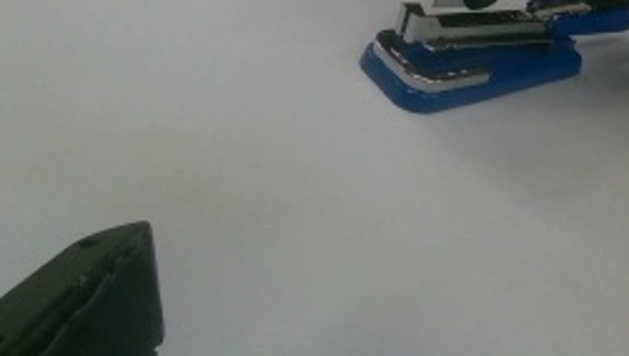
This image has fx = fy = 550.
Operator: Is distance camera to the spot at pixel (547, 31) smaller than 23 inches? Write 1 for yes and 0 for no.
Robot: 1
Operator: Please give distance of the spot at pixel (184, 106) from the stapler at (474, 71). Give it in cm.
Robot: 14.7 centimeters or so.
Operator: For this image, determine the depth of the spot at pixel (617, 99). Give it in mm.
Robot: 310 millimeters from the camera.
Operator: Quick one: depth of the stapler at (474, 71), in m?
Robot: Approximately 0.281 meters.
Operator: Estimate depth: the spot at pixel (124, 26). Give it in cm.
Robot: I'd say 29.8 centimeters.
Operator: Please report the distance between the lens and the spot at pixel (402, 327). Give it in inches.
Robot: Roughly 7.1 inches.
